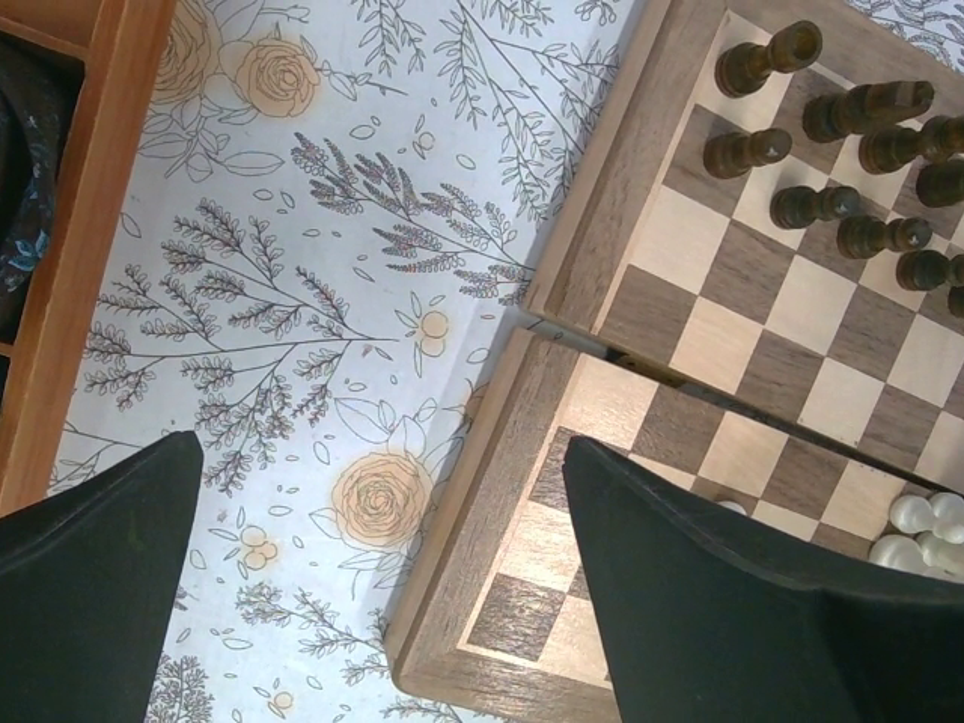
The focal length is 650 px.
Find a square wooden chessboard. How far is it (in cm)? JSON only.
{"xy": [731, 297], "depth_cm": 23.7}
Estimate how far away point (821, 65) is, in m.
0.230
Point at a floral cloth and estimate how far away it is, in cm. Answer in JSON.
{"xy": [366, 134], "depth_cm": 23.3}
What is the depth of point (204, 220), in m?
0.228
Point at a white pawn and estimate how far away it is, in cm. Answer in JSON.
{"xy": [948, 503], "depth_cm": 26.2}
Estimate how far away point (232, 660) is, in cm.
25.6
